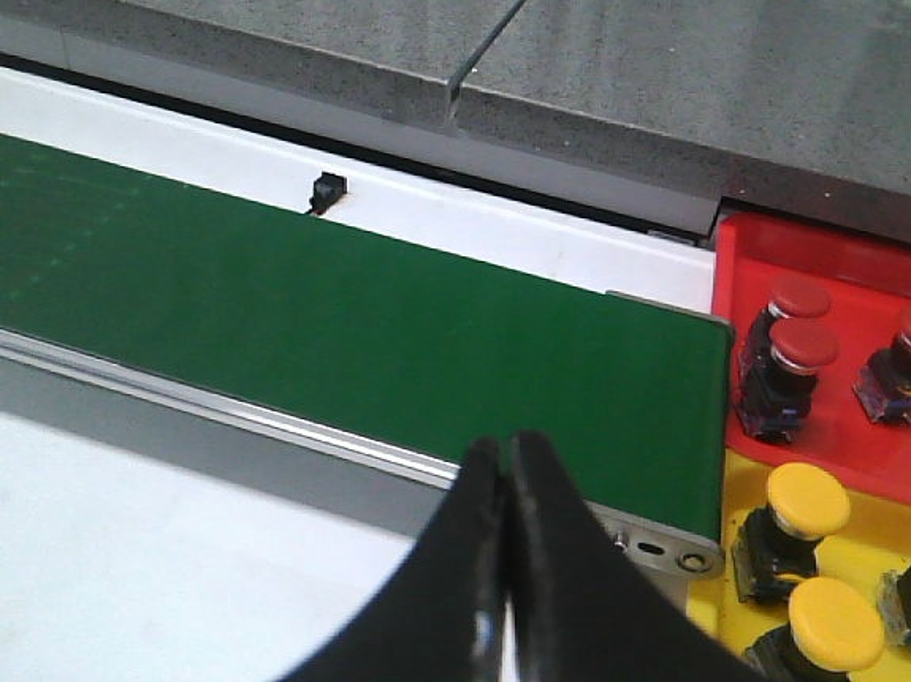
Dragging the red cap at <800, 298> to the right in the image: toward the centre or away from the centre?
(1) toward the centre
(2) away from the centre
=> 2
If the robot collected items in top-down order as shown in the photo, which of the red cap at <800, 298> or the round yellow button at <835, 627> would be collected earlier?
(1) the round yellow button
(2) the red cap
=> 2
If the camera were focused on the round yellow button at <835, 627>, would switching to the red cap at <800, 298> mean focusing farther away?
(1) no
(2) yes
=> 2
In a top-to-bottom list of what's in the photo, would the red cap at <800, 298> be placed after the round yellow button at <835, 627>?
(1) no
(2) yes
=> 1
